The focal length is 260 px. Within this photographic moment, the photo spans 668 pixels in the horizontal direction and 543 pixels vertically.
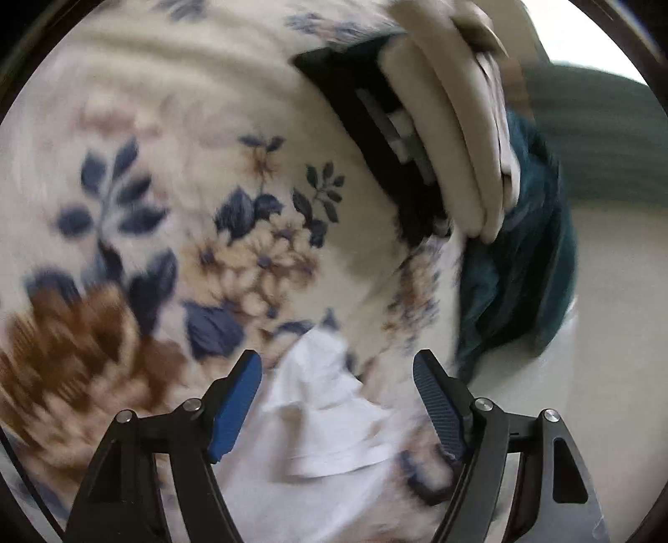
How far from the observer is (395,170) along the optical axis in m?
0.273

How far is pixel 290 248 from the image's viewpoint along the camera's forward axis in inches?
8.33

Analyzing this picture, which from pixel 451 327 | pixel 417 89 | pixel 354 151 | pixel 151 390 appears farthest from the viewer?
pixel 451 327

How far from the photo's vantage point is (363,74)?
19.2cm

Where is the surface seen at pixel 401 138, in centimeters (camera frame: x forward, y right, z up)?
(24.0, 6.6, 15.6)

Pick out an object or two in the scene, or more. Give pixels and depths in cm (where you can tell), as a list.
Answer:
- white garment (329,413)
- teal cloth (518,267)
- floral blanket (234,176): 16.4 cm

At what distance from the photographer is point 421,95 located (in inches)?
7.16

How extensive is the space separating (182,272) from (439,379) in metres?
0.154

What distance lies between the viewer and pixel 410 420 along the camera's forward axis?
1.424ft

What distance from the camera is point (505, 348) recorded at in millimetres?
875

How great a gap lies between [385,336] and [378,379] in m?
0.061

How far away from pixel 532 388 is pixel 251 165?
3.441ft

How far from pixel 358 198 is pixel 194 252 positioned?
18.3 centimetres

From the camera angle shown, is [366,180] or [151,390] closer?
[151,390]

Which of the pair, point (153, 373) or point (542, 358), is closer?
point (153, 373)

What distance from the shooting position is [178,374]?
0.451 ft

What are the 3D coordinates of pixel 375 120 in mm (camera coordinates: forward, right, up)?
(228, 36, 170)

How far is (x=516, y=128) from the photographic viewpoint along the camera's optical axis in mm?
553
